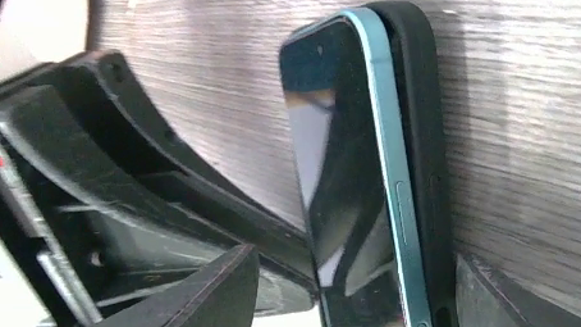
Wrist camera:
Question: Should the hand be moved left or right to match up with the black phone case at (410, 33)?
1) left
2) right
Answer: 2)

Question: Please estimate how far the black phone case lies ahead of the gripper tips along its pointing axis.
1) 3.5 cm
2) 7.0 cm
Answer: 1)

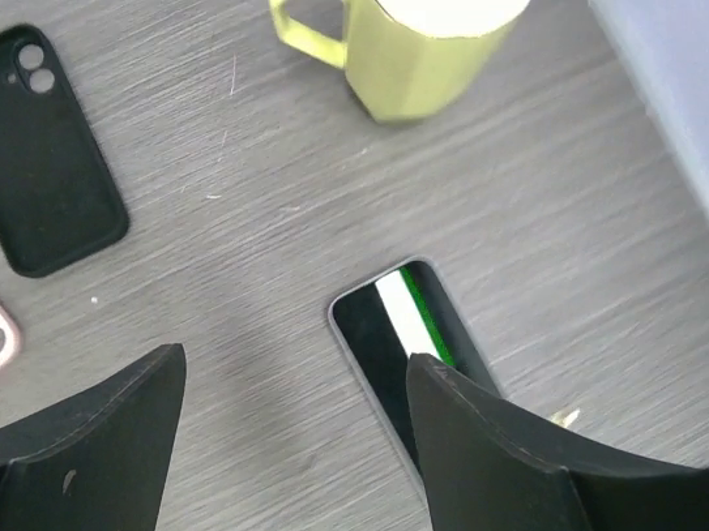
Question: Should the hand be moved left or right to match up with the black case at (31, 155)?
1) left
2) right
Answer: 1)

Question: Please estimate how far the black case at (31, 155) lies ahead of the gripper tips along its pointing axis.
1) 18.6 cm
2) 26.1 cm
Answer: 1)

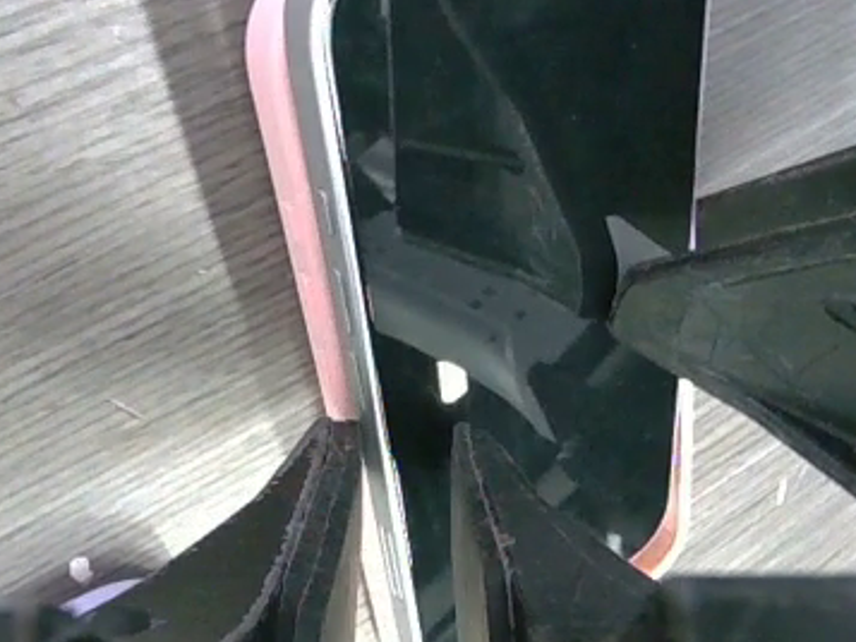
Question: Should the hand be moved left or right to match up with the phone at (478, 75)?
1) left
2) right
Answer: 2)

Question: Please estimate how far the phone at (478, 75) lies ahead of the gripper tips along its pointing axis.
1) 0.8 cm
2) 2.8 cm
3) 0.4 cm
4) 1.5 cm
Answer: 2)

